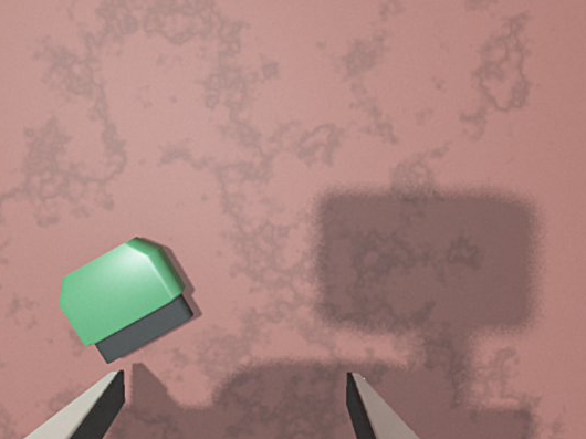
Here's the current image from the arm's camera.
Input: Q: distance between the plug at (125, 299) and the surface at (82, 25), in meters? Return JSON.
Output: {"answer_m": 0.077}
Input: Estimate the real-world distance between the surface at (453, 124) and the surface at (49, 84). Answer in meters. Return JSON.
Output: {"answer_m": 0.117}
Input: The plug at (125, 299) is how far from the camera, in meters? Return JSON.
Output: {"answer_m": 0.105}
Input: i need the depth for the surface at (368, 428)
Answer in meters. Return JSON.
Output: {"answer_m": 0.089}
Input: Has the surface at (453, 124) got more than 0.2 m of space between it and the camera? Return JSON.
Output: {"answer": false}
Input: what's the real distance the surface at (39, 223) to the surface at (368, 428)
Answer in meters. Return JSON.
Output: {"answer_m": 0.104}
